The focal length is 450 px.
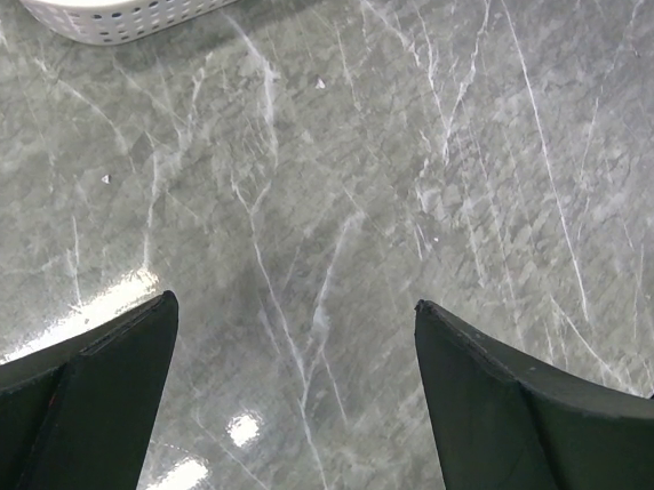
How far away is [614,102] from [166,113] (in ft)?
1.443

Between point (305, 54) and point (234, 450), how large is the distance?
0.306m

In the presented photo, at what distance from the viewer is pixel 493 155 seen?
1.341ft

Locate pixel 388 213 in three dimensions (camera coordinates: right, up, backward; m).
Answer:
(0.049, 0.026, -0.367)

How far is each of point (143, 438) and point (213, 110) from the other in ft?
0.865

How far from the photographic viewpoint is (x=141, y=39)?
321mm

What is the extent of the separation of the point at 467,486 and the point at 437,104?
35.2 cm

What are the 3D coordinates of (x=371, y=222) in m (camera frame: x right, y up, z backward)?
(0.035, 0.018, -0.361)

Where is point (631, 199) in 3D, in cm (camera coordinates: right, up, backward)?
(30.8, 4.6, -45.9)

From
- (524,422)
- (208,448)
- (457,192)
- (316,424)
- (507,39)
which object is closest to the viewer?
(524,422)

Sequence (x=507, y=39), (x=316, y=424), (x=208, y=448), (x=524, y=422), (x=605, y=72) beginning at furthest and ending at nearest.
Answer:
(x=605, y=72), (x=507, y=39), (x=316, y=424), (x=208, y=448), (x=524, y=422)

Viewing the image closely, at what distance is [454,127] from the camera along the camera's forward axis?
1.309 feet

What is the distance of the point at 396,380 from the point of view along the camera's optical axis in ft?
1.153

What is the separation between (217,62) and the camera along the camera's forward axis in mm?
337

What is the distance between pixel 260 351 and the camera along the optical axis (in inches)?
12.61

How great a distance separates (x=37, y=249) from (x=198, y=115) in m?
0.143

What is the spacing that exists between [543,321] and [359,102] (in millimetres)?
253

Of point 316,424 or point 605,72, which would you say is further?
point 605,72

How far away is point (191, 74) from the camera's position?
329 mm

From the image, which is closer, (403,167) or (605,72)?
(403,167)

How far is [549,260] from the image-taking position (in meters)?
0.415

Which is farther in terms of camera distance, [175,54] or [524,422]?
[175,54]

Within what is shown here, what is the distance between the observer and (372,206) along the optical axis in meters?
0.363
